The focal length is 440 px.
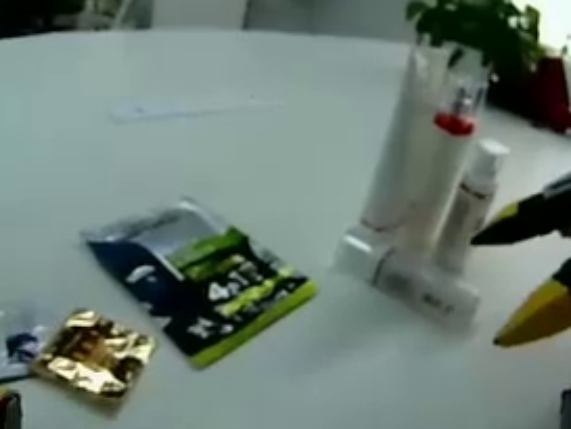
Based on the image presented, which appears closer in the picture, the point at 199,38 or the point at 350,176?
the point at 350,176

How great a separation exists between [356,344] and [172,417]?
0.138m

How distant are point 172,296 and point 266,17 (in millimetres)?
3837

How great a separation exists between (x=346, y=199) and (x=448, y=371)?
0.232 m

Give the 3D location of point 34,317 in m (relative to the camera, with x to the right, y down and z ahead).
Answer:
(-0.170, 0.071, 0.261)

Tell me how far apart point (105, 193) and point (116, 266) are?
11.4 cm

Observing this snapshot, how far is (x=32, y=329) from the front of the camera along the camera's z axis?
0.251m

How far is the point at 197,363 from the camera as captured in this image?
0.263 metres

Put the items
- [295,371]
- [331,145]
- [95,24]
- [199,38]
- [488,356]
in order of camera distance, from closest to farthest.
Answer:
[295,371]
[488,356]
[331,145]
[199,38]
[95,24]

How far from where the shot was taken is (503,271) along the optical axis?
409mm

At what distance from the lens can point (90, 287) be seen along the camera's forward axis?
29.8cm

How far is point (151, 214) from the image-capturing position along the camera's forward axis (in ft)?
1.262

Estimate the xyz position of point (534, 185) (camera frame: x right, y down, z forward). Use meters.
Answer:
(0.398, -0.043, 0.631)

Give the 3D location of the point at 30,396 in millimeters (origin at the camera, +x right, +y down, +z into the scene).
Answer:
(-149, 108, 212)

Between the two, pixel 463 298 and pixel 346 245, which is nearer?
pixel 463 298

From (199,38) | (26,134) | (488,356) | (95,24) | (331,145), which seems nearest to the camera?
(488,356)

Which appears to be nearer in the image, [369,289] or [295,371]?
[295,371]

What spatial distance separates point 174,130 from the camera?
55.1 centimetres

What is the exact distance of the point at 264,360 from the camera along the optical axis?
0.909ft

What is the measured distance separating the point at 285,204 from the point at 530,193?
399 mm

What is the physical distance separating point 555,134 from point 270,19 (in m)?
3.209

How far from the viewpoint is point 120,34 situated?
995 millimetres

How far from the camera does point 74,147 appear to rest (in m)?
0.469
